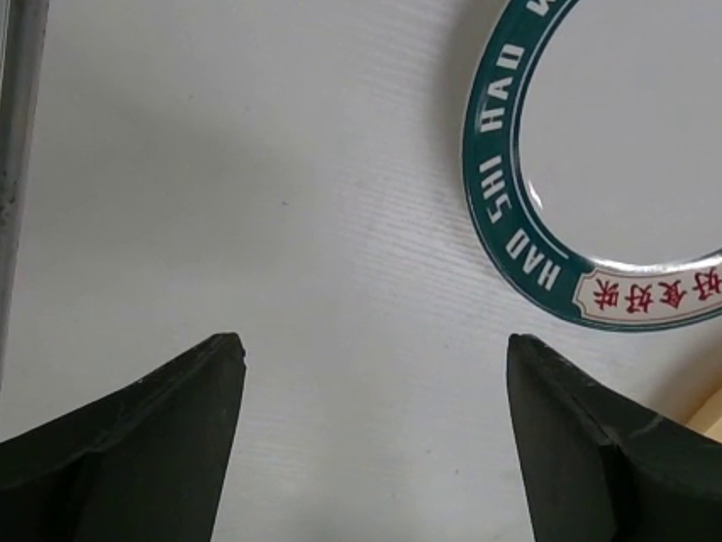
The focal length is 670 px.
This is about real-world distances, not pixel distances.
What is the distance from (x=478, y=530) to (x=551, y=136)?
23.2cm

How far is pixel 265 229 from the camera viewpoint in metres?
0.254

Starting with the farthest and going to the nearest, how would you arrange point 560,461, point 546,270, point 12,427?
point 12,427 → point 546,270 → point 560,461

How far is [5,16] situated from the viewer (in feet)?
0.723

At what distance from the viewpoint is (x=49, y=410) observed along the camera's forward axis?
0.289 m

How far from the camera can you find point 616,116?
0.238 metres

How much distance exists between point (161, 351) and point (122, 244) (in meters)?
0.051

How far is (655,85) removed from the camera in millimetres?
234

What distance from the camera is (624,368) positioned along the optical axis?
31.2 cm

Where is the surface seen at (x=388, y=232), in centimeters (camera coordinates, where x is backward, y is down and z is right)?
(-26.0, -1.5, 1.1)

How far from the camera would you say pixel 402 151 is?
24.2 centimetres

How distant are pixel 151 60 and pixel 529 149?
13.3 cm

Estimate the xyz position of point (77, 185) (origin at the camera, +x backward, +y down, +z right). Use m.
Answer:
(-0.238, -0.030, -0.100)

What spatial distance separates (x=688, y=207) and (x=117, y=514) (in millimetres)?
246

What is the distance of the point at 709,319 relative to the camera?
27.9 cm

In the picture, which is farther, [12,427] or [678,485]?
[12,427]

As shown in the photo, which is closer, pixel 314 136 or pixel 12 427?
pixel 314 136

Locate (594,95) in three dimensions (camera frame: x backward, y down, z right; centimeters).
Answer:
(-23.3, -6.3, 8.3)

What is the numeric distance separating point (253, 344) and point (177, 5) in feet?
0.444

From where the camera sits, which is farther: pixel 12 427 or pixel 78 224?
pixel 12 427

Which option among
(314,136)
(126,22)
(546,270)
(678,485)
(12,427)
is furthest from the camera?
(12,427)

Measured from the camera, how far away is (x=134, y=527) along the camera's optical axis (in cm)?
9.3

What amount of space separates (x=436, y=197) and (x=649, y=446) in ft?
0.596
